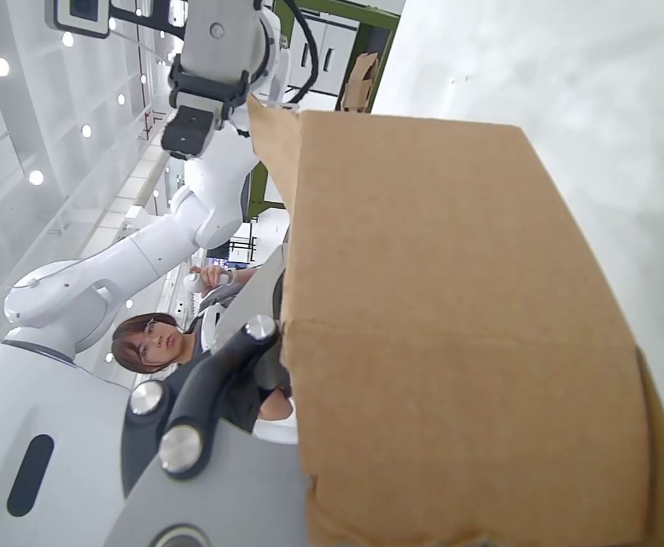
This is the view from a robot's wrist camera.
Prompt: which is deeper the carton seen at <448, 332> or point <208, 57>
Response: Point <208, 57>

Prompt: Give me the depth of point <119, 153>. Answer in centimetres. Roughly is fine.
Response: Roughly 515 cm

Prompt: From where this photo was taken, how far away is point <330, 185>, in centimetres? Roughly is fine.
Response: Roughly 8 cm

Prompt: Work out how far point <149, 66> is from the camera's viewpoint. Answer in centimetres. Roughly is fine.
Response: Roughly 519 cm

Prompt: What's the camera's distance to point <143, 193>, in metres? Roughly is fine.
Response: Roughly 5.08 m

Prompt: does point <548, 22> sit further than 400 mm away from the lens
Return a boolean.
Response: False

